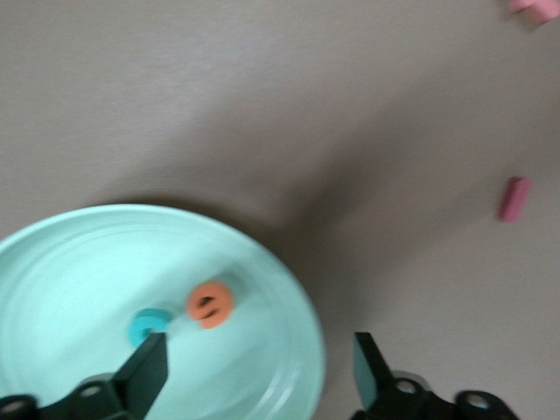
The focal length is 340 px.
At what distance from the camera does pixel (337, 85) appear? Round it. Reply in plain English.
The depth is 7in.
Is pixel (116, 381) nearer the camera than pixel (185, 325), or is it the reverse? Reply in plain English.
Pixel (116, 381) is in front.
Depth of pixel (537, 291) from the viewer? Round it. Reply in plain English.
It's about 9in away.
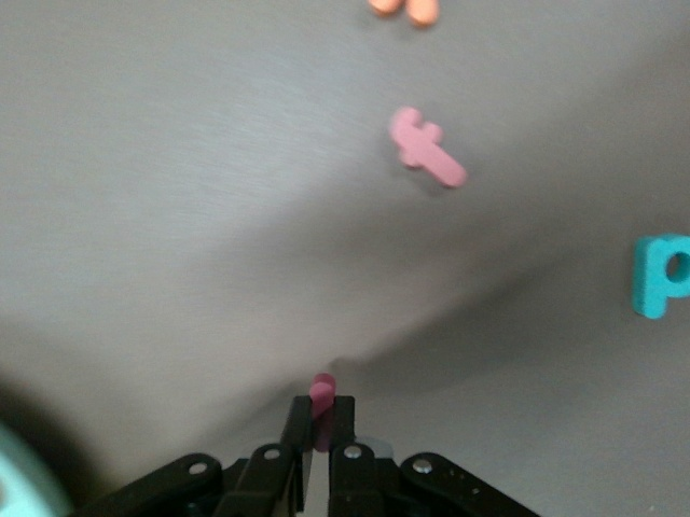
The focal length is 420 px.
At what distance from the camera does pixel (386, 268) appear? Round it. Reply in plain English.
The depth is 6in.
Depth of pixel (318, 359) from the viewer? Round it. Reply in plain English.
It's about 7in away.
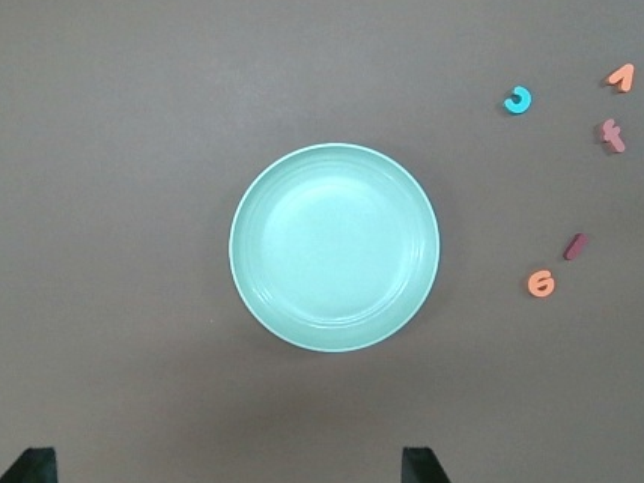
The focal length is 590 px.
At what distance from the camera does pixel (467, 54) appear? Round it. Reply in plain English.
The depth is 22in.
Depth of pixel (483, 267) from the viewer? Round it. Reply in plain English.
It's about 23in away.
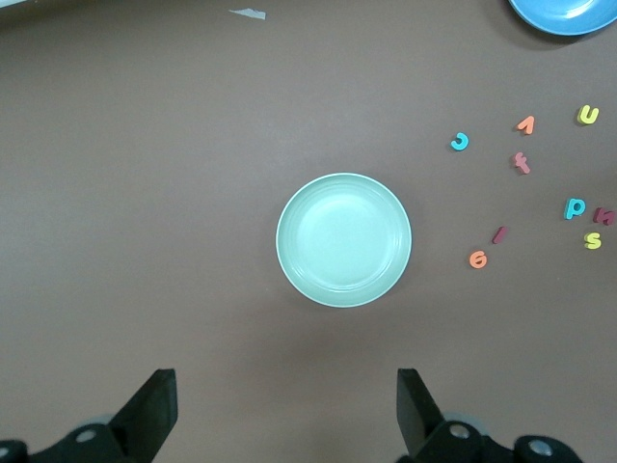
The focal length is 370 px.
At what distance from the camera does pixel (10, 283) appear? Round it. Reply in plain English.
The depth is 23in.
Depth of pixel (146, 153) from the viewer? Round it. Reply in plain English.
It's about 22in away.
